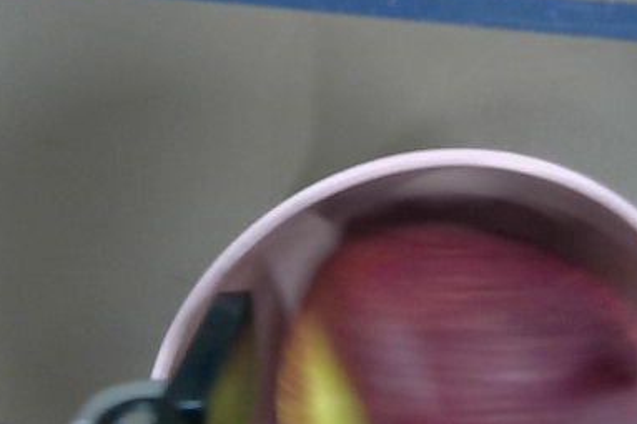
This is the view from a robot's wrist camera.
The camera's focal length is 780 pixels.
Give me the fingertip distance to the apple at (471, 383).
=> Roughly 1.2 cm.
